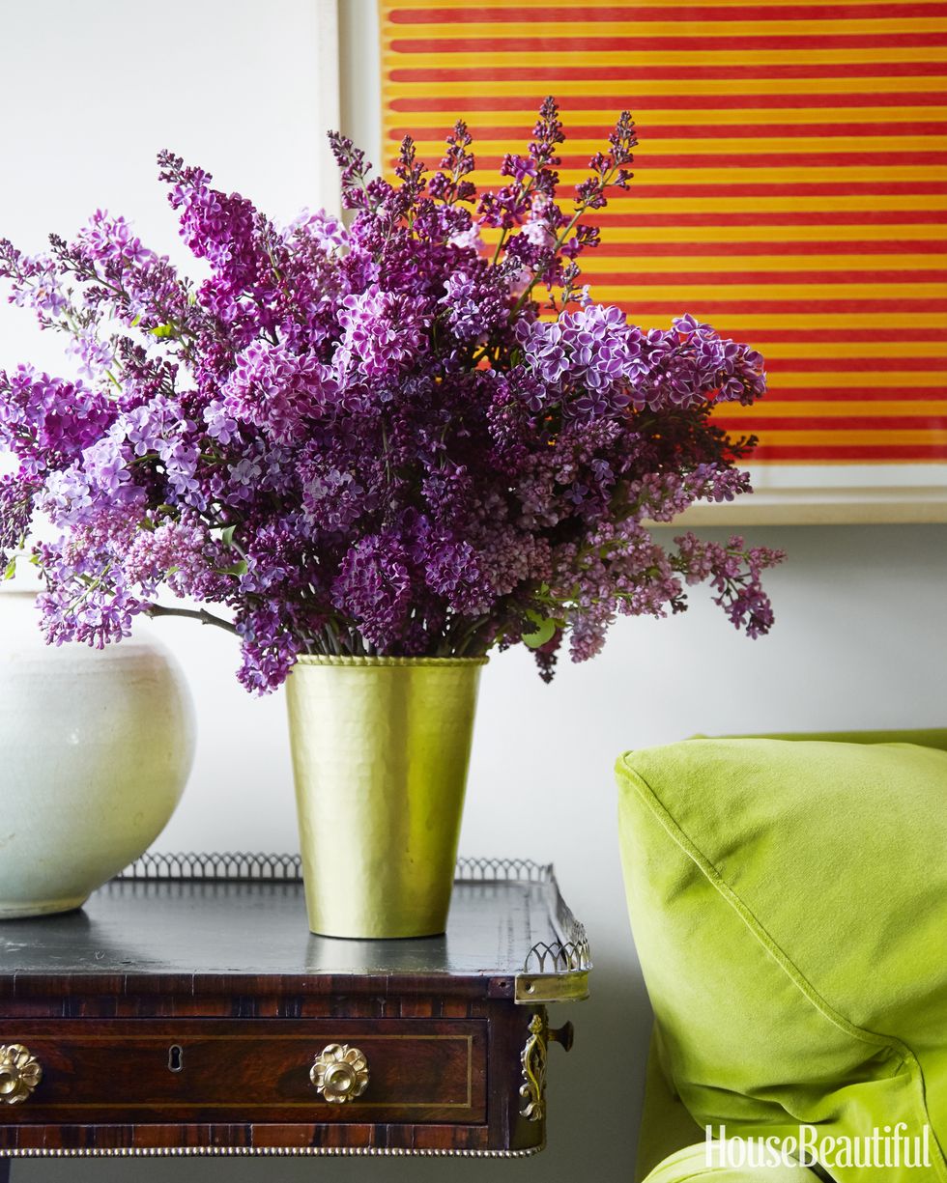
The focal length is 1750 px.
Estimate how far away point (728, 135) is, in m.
1.92
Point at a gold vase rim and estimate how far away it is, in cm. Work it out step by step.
Pixel: (388, 661)
Endpoints: (296, 658), (485, 662)
Span in pixels = √((485 − 296)² + (662 − 658)²) = 189 px
Real span ≈ 16.9 cm
Distance from the camera = focal length × real span / span in pixels = 1750 × 16.9 / 189 = 156.5 cm
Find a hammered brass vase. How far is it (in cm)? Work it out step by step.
Pixel: (379, 789)
Endpoints: (374, 939), (386, 659)
Span in pixels = √((386 − 374)² + (939 − 659)²) = 280 px
Real span ≈ 25.2 cm
Distance from the camera = focal length × real span / span in pixels = 1750 × 25.2 / 280 = 157.5 cm
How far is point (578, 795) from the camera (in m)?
1.98
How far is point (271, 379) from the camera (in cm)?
136.7
